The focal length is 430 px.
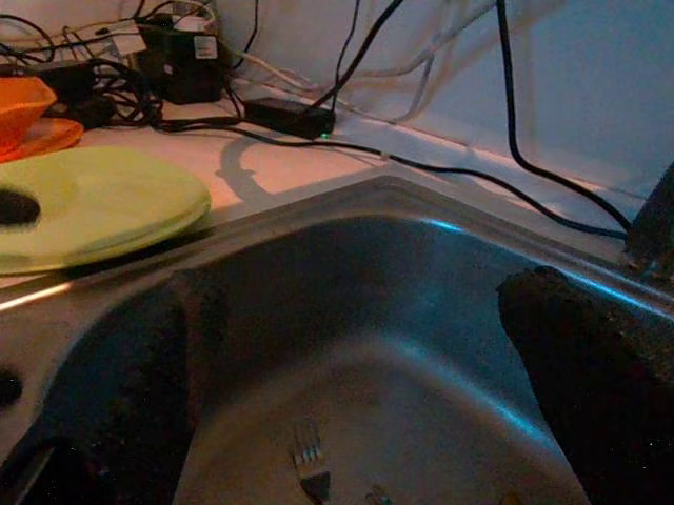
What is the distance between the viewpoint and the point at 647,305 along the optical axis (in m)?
0.312

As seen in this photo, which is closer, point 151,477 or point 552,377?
point 151,477

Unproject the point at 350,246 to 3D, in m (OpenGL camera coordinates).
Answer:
(0.012, 0.001, -0.417)

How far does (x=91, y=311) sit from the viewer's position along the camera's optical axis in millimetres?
262

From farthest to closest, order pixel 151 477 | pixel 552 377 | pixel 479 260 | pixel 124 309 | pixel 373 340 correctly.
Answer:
pixel 373 340 > pixel 479 260 > pixel 124 309 > pixel 552 377 > pixel 151 477

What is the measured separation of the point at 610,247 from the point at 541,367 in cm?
34.9

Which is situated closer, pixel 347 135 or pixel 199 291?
pixel 199 291

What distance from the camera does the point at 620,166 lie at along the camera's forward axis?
379 mm

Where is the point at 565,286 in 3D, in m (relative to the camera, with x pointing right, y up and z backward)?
(0.047, -0.008, -0.086)

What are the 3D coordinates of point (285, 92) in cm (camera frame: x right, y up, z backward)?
(-8.3, 24.6, -66.0)

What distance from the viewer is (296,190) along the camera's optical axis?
0.444 m

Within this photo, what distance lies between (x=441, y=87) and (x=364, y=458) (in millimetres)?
397

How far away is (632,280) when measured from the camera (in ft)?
1.078

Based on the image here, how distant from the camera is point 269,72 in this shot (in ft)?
2.226

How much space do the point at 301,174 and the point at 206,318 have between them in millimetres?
411

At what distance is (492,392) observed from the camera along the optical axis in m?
0.412

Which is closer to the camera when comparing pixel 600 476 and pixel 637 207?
pixel 600 476

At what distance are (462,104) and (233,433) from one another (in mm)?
415

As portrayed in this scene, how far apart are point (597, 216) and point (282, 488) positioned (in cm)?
37.4

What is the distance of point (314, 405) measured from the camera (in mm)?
417

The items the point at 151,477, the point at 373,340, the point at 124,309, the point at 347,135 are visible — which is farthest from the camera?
the point at 347,135

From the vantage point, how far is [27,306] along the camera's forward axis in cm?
25.6

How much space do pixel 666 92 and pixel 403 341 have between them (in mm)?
320
